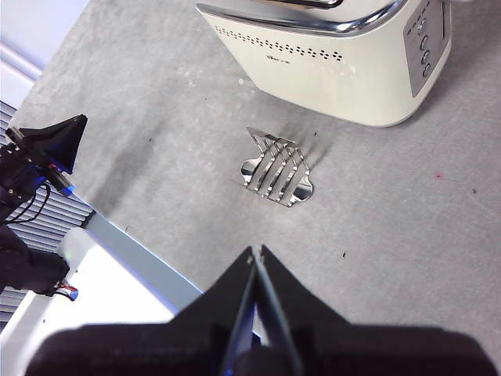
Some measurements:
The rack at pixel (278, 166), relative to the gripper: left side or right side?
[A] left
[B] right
B
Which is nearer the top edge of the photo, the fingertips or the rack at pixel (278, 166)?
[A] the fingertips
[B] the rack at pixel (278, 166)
B
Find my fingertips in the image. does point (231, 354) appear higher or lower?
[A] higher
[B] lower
B
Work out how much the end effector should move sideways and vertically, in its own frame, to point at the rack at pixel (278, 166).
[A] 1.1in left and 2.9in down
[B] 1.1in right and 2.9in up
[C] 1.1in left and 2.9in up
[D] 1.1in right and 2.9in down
D
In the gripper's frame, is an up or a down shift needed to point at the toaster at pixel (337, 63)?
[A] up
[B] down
A
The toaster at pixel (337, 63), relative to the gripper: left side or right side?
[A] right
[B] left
A
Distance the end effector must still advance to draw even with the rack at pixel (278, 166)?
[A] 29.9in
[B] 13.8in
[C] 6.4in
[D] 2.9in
B
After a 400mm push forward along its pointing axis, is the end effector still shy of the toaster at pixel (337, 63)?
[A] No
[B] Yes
A
